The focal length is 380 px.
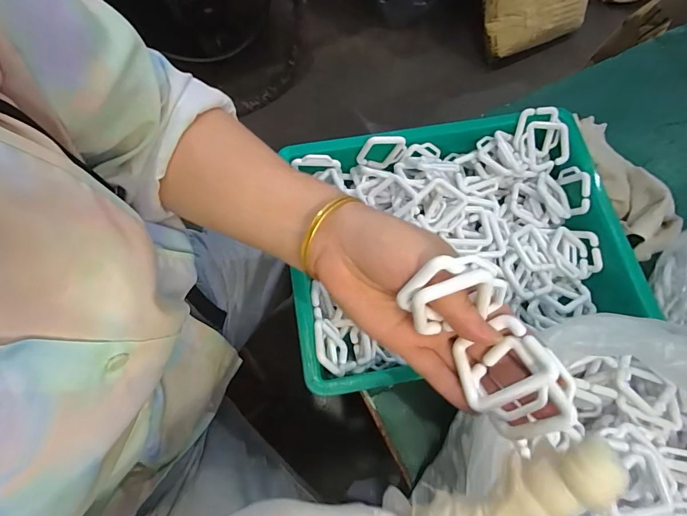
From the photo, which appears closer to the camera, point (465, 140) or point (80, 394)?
point (80, 394)

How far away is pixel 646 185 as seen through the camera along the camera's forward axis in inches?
17.91

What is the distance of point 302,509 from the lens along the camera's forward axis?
211 millimetres

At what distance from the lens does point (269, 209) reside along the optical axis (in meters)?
0.265

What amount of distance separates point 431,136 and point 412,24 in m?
1.516

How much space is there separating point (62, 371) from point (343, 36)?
1.901m

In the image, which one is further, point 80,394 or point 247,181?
point 247,181

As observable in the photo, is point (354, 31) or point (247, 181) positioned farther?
point (354, 31)

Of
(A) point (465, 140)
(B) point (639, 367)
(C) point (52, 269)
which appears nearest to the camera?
(C) point (52, 269)

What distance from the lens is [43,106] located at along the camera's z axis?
0.196 meters

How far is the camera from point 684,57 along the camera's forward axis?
596 millimetres

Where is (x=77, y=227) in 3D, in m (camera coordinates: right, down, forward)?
(-0.132, -0.015, 0.190)

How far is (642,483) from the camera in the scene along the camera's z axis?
29.8 cm

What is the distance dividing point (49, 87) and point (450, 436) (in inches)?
15.39

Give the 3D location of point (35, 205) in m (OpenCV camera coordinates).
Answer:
(-0.141, -0.024, 0.175)

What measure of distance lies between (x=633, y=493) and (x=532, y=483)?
0.203 metres

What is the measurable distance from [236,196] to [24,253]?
0.419 feet

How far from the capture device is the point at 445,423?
403mm

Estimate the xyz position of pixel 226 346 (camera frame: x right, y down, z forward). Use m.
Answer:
(-0.132, 0.100, 0.431)

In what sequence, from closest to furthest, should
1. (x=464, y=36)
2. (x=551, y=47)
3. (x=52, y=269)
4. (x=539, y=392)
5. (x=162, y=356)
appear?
(x=52, y=269) < (x=539, y=392) < (x=162, y=356) < (x=464, y=36) < (x=551, y=47)

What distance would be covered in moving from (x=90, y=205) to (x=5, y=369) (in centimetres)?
8.4

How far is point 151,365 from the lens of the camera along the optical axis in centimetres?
23.9

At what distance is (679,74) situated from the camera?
1.957ft
